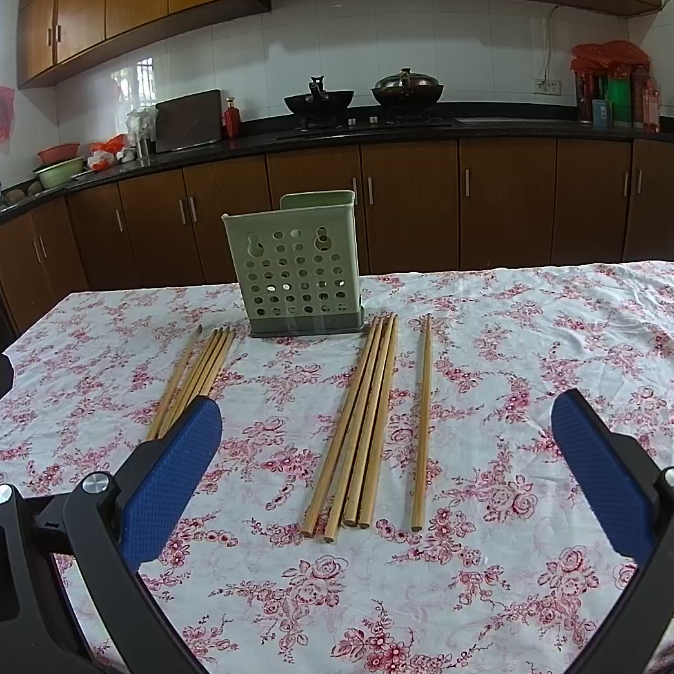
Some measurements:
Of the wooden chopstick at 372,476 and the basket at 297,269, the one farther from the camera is the basket.
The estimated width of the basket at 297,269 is 12 cm.
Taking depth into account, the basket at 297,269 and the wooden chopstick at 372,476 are 21 cm apart.
